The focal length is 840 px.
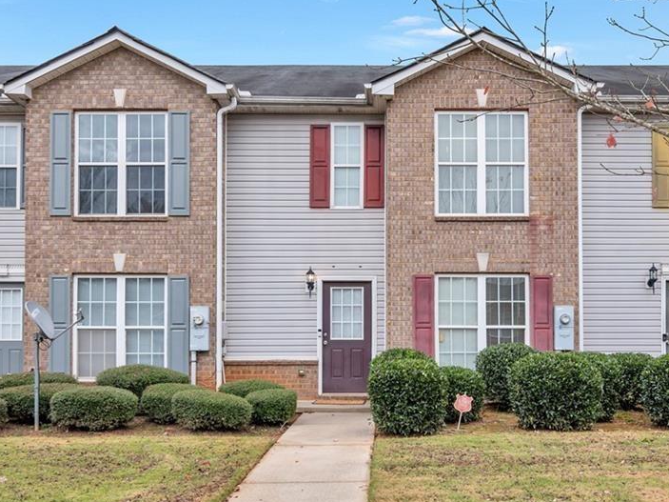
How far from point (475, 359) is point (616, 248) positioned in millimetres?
3557

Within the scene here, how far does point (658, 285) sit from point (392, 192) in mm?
5340

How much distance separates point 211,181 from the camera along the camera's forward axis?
15.0 meters

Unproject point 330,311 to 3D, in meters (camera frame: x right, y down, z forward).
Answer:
(-0.07, 1.10, 15.63)

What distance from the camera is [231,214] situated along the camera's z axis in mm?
15778

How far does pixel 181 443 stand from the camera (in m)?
10.5

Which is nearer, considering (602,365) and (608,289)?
(602,365)

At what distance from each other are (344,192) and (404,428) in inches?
233

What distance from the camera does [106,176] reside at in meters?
15.1

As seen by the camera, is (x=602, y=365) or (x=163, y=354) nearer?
(x=602, y=365)

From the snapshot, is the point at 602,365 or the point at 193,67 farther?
the point at 193,67

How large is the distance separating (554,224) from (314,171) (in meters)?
4.44

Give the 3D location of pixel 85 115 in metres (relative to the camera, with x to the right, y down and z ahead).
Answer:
(-4.39, -2.39, 15.10)

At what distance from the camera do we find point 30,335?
15412 mm

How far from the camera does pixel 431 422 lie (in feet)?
35.5

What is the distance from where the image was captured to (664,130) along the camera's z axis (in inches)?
170

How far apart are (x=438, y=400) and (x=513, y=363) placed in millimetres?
2665

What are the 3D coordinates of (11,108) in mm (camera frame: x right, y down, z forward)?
(-5887, -2613, 15700)

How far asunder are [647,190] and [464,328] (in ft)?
14.4

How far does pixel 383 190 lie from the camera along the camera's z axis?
15553 millimetres

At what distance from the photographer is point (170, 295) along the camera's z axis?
1493 centimetres
